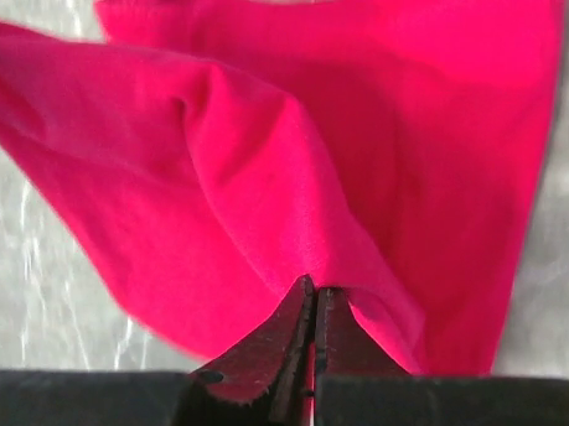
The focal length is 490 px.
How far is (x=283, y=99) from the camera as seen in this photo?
0.193 meters

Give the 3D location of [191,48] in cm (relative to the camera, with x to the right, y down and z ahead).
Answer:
(-5.1, -9.0, 27.8)

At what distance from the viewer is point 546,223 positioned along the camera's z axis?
0.203m

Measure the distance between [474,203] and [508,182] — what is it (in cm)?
1.8

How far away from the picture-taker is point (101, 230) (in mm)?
285

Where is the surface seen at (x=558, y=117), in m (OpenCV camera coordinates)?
(0.112, -0.040, 0.190)

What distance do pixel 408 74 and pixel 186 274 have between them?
0.560ft

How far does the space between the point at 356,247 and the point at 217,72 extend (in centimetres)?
9.2

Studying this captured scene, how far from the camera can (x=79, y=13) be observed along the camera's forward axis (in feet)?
1.119

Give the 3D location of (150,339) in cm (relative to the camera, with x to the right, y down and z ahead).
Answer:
(-10.6, 10.1, 39.7)

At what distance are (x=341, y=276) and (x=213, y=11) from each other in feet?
0.611

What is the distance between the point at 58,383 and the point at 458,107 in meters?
0.206

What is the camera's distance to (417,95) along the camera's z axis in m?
0.219

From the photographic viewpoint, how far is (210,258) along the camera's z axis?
0.938 feet

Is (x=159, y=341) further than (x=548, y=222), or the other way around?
(x=159, y=341)

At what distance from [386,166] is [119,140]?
0.123 m

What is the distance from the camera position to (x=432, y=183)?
0.732 feet

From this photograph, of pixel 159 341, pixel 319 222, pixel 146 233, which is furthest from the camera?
pixel 159 341

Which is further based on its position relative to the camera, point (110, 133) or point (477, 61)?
point (110, 133)

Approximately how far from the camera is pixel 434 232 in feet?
0.745

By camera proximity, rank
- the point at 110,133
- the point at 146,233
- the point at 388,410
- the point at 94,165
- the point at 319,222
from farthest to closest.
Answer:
1. the point at 146,233
2. the point at 94,165
3. the point at 110,133
4. the point at 319,222
5. the point at 388,410

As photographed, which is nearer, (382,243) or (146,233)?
(382,243)

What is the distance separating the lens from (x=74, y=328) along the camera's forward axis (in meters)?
0.461
